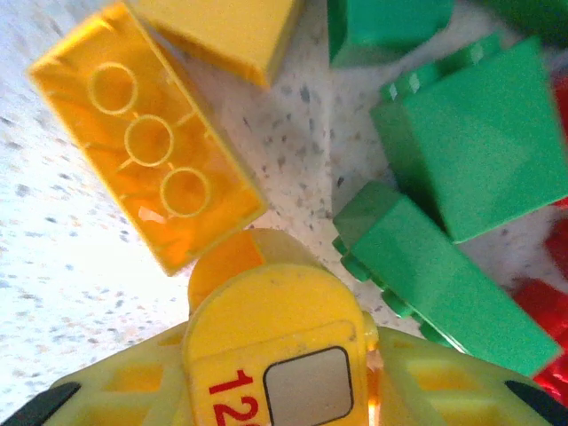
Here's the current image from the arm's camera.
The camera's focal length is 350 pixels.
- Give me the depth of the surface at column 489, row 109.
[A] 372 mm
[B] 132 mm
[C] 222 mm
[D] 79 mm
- D
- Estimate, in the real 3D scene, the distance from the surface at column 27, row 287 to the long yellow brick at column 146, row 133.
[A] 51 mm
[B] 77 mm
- B
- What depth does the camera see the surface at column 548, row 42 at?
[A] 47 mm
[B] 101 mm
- B
